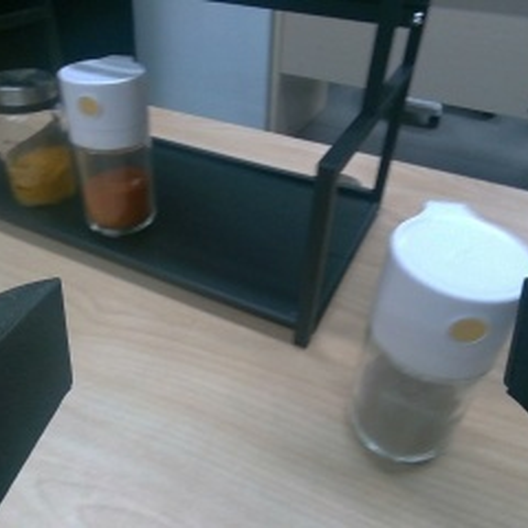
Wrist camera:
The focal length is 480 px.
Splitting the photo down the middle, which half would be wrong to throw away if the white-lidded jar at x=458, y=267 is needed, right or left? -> right
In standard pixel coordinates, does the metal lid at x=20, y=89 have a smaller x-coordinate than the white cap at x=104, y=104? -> yes
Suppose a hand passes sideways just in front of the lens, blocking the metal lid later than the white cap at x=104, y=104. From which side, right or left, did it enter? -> right
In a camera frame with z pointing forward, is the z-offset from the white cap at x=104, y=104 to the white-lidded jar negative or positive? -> negative
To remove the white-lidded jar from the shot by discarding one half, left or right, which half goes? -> right
